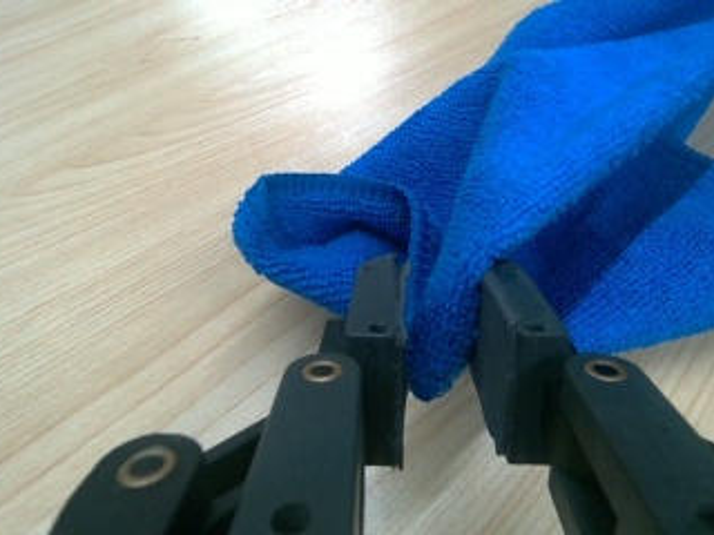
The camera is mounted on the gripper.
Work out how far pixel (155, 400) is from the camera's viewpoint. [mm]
148

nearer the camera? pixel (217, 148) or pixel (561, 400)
pixel (561, 400)

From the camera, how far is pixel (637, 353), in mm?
141

